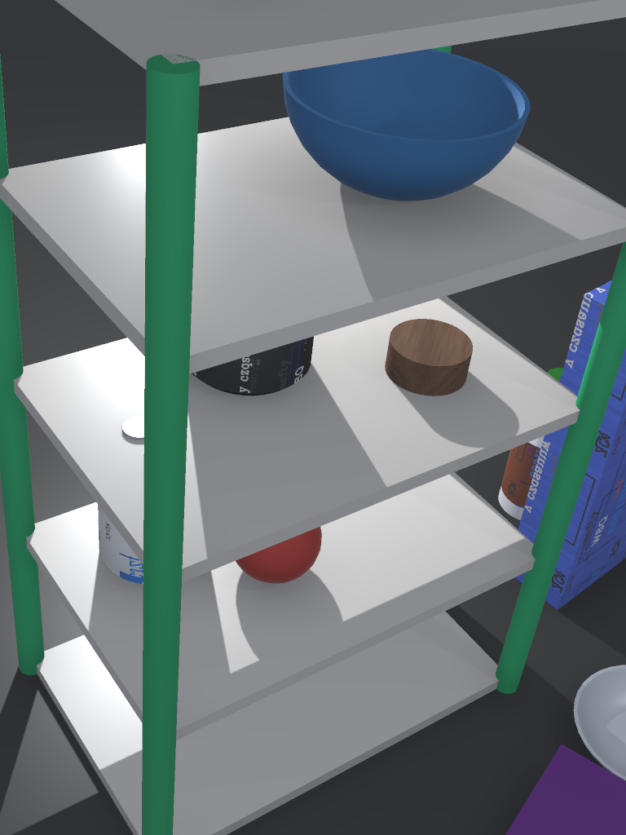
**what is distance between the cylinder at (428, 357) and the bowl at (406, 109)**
0.155 meters

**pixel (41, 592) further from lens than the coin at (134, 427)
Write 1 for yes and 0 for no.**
1

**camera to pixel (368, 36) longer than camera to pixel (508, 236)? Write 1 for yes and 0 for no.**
0

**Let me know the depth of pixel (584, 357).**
0.861 meters

